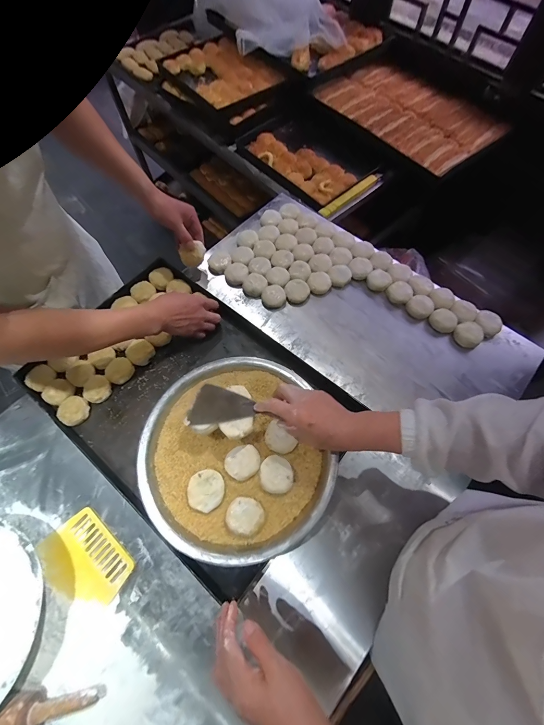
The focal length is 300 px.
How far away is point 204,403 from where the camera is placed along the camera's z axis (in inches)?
20.19

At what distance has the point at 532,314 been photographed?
1.197 m

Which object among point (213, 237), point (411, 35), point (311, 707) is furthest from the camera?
point (213, 237)

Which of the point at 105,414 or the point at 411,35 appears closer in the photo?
the point at 105,414

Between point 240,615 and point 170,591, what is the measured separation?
0.126 meters

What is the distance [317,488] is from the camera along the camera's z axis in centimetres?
51.2

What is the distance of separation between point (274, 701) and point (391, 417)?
332mm

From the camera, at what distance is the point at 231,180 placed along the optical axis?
56.59 inches

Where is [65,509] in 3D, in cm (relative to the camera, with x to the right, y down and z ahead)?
(-38.8, 27.7, 57.2)

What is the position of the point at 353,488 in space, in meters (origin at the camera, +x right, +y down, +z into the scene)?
(0.154, 0.239, 0.579)

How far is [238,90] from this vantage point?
102.6 cm

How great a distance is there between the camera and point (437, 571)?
0.322 meters

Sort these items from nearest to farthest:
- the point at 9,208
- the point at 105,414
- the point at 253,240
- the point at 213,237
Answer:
1. the point at 9,208
2. the point at 105,414
3. the point at 253,240
4. the point at 213,237

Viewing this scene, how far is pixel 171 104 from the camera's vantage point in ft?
3.813

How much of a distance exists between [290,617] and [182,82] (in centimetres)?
155.2

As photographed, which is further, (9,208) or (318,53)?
(318,53)

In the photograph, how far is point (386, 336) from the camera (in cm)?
71.7

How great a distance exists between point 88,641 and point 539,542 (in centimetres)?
64.2

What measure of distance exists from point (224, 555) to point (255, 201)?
1.392m

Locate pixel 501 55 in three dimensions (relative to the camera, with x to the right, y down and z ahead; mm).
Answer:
(707, -947, 939)

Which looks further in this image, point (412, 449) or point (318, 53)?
point (318, 53)

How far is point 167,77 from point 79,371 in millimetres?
1158

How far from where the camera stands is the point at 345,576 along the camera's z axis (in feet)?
1.703
